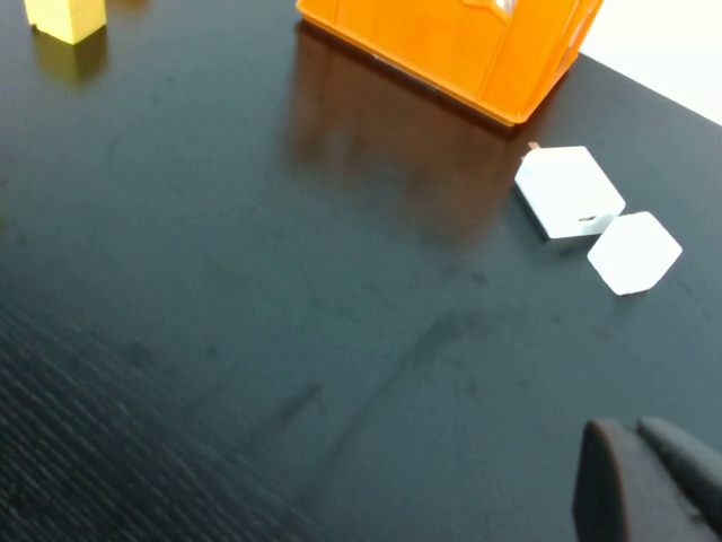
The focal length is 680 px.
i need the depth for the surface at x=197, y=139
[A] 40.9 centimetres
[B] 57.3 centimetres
[A]

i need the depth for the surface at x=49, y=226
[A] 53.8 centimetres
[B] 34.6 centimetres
[B]

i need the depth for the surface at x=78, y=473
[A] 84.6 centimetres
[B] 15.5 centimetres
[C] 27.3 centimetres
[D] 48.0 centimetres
[C]

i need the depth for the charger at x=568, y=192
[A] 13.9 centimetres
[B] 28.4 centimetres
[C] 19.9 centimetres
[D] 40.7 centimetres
[D]

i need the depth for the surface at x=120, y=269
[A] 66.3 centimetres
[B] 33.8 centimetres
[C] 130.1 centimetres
[B]

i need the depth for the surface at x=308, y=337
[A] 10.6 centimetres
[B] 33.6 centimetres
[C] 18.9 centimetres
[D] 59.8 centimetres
[B]

